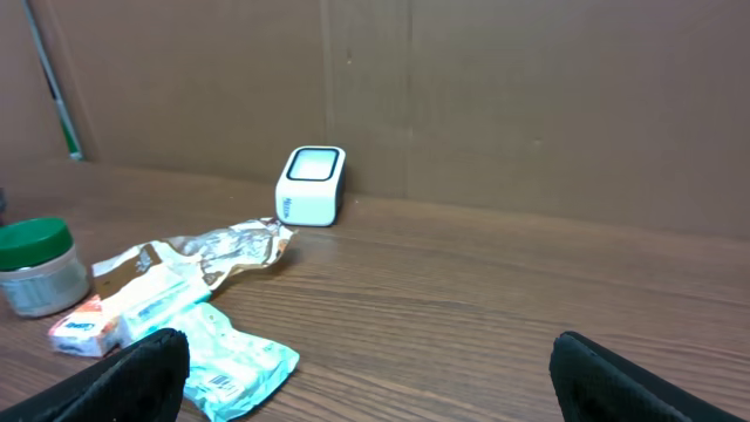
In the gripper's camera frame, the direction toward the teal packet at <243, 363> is down.
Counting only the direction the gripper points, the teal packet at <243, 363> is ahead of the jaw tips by 14.6 cm.
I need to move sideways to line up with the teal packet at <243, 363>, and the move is 10.1 cm left.
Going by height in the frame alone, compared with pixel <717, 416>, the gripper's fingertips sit higher.
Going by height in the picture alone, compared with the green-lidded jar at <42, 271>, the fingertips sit lower.
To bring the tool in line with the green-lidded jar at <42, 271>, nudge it left.
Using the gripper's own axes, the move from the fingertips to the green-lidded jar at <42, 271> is 32.3 cm left, 13.7 cm down and 23.5 cm forward.
